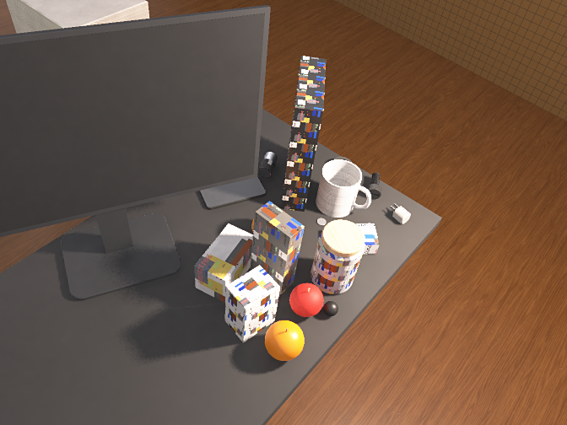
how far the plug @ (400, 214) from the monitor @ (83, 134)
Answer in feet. About 2.3 feet
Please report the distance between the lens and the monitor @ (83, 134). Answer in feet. About 2.6 feet
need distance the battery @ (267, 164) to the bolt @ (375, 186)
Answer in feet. About 0.9 feet
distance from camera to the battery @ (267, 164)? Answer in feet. About 4.0 feet
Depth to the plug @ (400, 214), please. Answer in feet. About 3.8 feet
